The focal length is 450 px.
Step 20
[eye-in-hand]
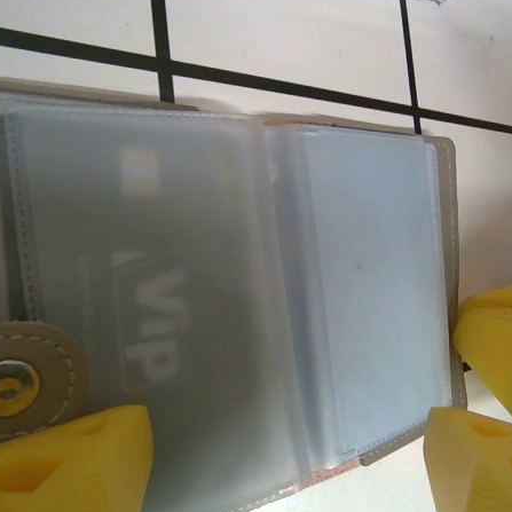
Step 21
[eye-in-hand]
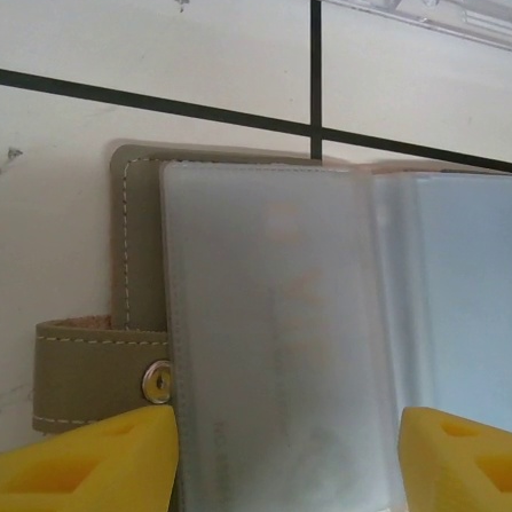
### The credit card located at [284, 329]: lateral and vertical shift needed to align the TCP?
0.1 centimeters left and 0.5 centimeters up

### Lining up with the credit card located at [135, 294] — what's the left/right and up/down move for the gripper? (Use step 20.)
3.3 centimeters left and 2.3 centimeters up

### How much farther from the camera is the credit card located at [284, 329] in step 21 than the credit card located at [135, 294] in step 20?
2.0 centimeters

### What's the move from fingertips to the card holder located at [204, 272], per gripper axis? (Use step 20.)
2.0 centimeters left, 2.3 centimeters up and 2.6 centimeters forward

